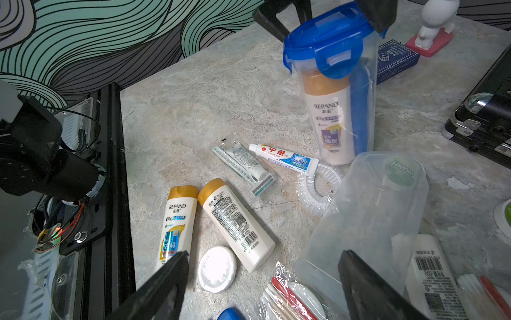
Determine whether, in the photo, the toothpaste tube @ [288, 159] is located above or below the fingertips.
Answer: above
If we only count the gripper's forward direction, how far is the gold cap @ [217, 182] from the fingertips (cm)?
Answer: 15.5 cm
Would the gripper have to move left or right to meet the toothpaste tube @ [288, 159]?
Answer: right
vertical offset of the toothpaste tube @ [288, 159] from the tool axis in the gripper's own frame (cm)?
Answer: 2.9 cm down
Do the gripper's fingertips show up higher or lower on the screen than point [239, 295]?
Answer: higher
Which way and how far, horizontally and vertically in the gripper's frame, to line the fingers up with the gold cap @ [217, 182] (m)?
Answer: 0.064 m to the left; 0.058 m down
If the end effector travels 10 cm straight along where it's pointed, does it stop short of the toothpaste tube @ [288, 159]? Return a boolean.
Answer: true
